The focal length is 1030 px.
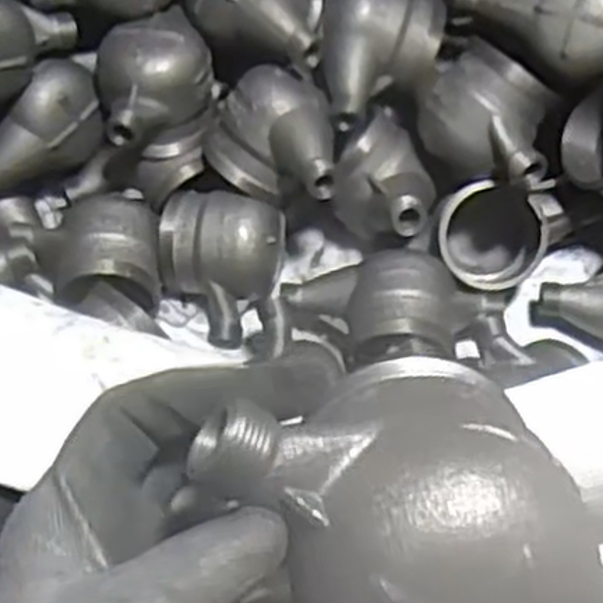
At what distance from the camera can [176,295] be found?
2.544ft

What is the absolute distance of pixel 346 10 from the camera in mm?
749

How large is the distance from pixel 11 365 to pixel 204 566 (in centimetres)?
26.5

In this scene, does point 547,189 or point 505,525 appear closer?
point 505,525

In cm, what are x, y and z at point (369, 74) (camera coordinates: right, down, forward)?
(4.8, -16.1, 74.5)

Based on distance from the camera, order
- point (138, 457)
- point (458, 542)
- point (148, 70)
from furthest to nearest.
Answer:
point (148, 70) > point (138, 457) > point (458, 542)

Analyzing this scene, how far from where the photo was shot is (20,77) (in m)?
0.74

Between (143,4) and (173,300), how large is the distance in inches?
8.39

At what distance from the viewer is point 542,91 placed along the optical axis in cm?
71.4

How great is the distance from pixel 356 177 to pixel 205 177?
111 millimetres

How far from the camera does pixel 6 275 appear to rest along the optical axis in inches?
26.33

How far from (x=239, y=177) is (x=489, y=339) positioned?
0.21 meters

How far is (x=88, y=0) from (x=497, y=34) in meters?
0.29

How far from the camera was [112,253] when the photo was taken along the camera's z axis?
0.74m

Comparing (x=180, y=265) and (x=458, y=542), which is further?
(x=180, y=265)

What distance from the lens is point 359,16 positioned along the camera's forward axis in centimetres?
74.4

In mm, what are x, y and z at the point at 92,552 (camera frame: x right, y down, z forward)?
(-56, 67, 273)

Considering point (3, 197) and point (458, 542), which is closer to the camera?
point (458, 542)

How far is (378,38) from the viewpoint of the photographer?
29.26 inches

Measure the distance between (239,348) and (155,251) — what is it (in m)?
0.09

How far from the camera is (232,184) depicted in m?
0.75

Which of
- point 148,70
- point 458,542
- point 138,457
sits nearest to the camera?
point 458,542

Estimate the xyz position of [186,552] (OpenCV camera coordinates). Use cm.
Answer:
(-2.9, 6.2, 25.5)
